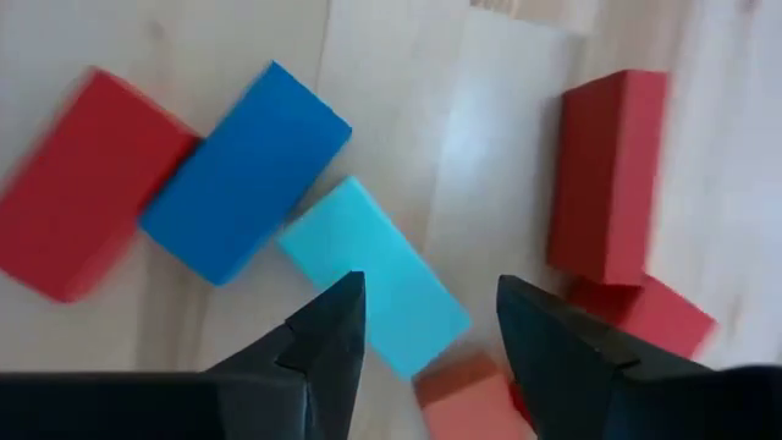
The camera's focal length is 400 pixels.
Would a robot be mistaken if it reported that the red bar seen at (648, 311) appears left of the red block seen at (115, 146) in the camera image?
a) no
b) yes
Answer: b) yes
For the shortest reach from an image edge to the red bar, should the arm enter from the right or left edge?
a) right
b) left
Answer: a) right
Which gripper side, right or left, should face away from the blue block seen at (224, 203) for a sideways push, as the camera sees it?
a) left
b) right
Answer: b) right
